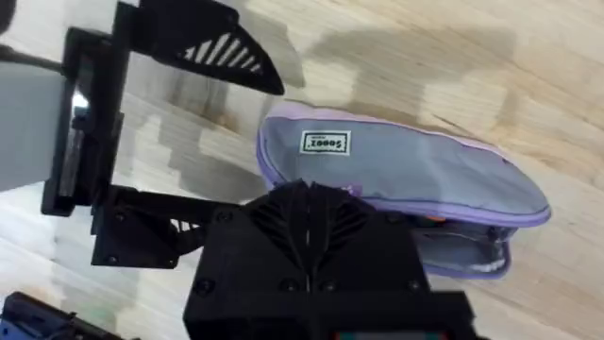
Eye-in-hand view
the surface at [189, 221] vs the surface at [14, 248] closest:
surface at [189, 221]
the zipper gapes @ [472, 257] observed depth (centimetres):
25.8
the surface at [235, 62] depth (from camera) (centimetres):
22.2
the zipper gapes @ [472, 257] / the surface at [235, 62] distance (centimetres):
21.9
